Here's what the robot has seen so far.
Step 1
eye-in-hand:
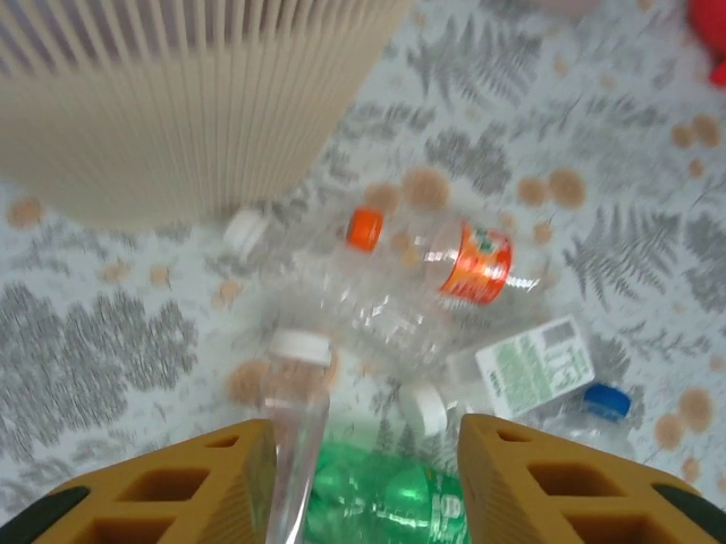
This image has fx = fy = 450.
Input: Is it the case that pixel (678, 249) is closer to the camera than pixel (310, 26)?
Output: no
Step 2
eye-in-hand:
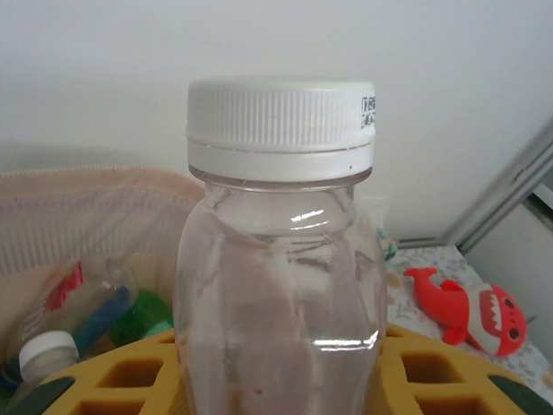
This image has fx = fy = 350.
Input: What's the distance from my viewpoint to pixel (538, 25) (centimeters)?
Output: 55.1
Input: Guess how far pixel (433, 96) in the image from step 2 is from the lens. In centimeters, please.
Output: 58.2
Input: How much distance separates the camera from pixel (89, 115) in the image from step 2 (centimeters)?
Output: 41.2
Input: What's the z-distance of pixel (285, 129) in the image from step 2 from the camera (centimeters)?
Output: 6.1
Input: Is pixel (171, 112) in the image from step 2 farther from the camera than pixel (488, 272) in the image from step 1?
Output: yes
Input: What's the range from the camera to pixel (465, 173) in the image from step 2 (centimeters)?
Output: 78.5
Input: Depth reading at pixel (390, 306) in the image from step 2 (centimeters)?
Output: 67.5
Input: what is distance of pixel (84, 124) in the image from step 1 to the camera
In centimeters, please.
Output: 15.2
